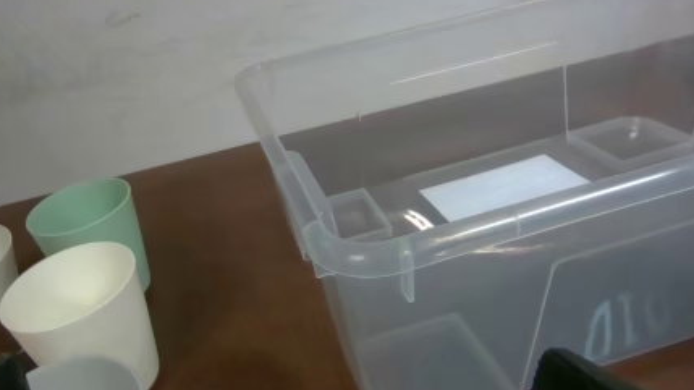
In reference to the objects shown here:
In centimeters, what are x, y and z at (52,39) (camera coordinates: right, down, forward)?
(-29.9, -15.8, 50.1)

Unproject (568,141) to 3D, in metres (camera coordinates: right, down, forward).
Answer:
(0.205, -0.050, 0.515)

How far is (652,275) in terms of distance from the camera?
0.26 meters

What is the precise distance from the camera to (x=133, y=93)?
55.0cm

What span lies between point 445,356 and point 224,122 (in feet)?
1.41

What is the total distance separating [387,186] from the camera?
1.587ft

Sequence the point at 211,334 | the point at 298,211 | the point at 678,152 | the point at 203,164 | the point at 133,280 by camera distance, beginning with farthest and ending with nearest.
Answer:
the point at 203,164 → the point at 678,152 → the point at 211,334 → the point at 133,280 → the point at 298,211

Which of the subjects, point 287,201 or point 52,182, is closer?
point 287,201

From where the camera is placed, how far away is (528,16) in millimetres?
454

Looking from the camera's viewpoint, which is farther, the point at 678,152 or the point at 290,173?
the point at 678,152

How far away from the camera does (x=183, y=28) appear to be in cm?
54.0

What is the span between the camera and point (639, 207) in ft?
0.75

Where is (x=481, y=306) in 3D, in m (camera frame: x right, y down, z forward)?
(0.056, 0.047, 0.230)

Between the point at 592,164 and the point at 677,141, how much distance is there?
7.9 centimetres

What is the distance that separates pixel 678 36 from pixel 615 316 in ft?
1.03

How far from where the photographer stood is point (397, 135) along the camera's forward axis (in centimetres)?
46.5

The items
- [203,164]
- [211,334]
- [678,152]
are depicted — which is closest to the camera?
[211,334]

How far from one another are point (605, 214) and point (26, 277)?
0.30m

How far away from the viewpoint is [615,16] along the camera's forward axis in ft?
1.57

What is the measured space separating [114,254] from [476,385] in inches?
8.42

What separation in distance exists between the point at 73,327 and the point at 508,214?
0.21 meters

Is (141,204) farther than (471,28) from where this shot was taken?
Yes

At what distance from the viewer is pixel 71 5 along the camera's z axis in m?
0.49
